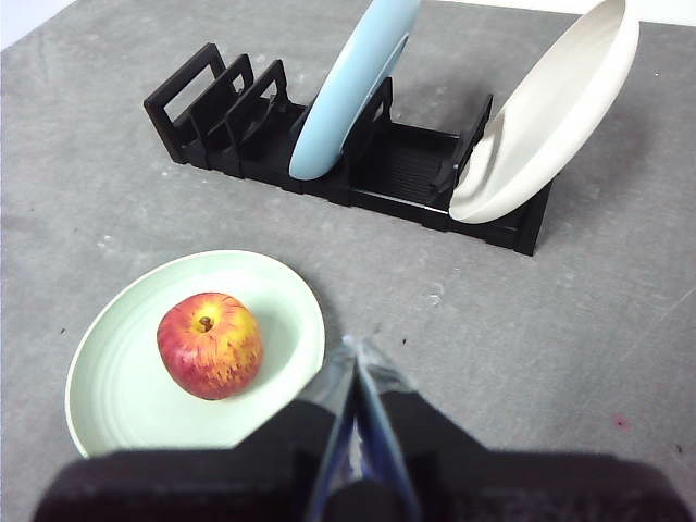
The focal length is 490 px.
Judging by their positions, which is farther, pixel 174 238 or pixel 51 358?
pixel 174 238

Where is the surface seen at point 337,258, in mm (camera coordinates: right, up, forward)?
(-17, 1, 447)

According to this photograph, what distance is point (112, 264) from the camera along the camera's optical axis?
47.1 cm

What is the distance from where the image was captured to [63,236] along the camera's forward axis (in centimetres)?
50.2

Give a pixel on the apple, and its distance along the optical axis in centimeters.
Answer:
[209, 344], 32.8 centimeters

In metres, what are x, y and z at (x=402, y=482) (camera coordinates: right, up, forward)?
(0.007, -0.034, 0.075)

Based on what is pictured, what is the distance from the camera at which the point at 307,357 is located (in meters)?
0.39

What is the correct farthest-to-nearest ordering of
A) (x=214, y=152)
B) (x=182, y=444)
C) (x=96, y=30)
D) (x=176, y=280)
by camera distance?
(x=96, y=30), (x=214, y=152), (x=176, y=280), (x=182, y=444)

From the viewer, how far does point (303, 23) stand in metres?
0.71

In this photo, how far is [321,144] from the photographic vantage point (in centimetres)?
38.0

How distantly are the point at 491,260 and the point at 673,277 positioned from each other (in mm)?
142

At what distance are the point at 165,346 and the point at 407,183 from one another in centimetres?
27.3

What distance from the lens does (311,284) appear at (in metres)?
0.43

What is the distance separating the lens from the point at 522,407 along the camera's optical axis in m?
0.35

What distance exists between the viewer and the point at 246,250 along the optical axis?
46.4 centimetres

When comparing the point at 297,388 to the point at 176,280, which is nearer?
the point at 297,388

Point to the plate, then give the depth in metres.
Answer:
(121, 393), 0.382 metres

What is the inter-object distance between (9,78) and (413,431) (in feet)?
2.83

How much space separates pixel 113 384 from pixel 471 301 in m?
0.29
